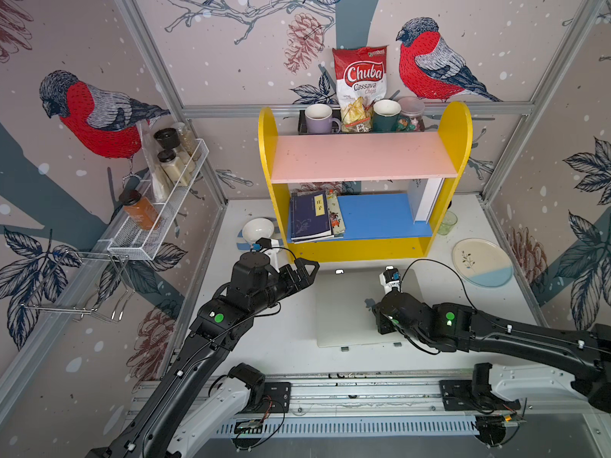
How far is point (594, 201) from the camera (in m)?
0.74
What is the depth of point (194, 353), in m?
0.44
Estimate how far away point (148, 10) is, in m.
0.74
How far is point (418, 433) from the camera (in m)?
0.70
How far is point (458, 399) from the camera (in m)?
0.73
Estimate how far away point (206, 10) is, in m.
0.76
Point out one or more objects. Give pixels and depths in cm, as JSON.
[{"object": "dark green mug", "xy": [386, 111], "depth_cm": 86.4}, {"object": "illustrated thin book", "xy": [337, 223], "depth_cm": 94.2}, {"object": "pale spice jar", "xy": [172, 165], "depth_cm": 76.9}, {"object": "white grey book", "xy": [430, 196], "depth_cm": 85.8}, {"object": "rear spice jar", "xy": [188, 140], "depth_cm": 86.1}, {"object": "black lid spice jar", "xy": [165, 138], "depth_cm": 78.1}]
